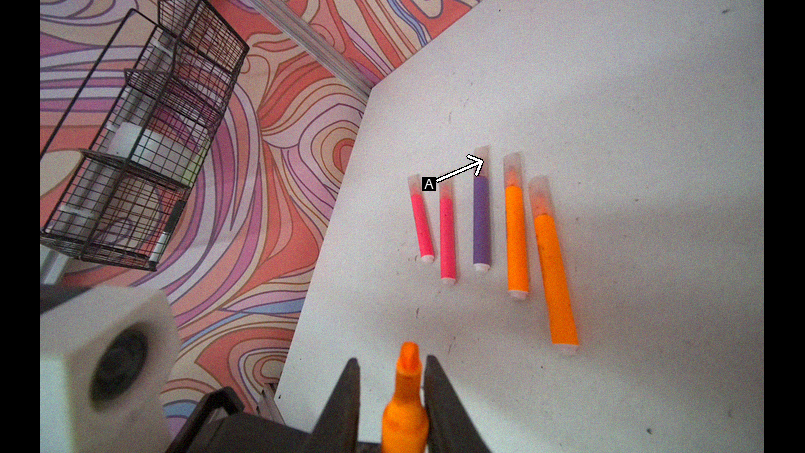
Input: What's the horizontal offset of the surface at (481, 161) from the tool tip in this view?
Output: 11.0 cm to the right.
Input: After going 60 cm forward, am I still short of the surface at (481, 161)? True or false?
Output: False.
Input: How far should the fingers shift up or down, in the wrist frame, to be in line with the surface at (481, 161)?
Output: 2.0 cm up.
